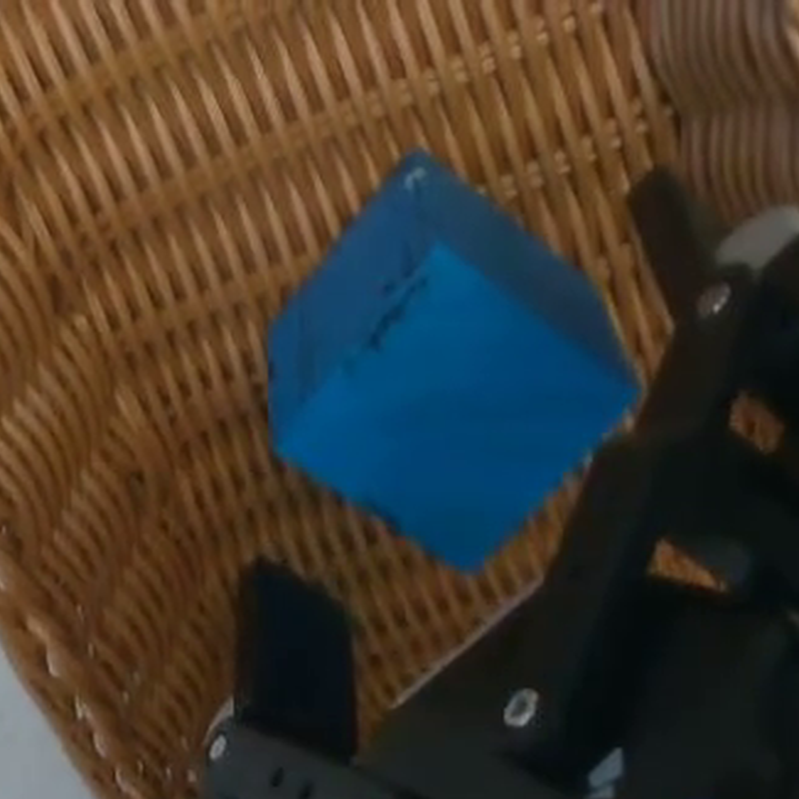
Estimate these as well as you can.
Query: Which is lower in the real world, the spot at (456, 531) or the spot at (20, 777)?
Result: spot at (20, 777)
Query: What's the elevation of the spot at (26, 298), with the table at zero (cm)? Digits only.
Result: 2.1
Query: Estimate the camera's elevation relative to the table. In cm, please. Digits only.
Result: 30.7
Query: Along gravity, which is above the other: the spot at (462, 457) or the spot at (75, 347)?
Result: spot at (462, 457)
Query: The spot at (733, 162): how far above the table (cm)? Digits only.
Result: 2.9
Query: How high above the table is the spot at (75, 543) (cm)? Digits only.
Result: 4.1
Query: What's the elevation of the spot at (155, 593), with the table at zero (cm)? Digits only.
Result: 2.9
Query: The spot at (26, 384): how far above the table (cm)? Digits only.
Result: 3.2
